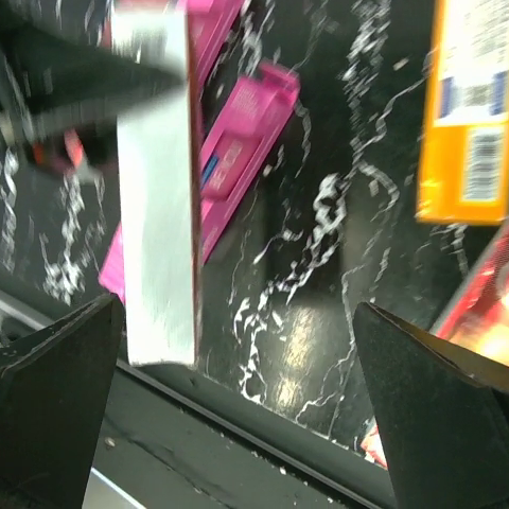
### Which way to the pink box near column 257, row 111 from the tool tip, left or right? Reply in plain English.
Right, as far as I can tell.

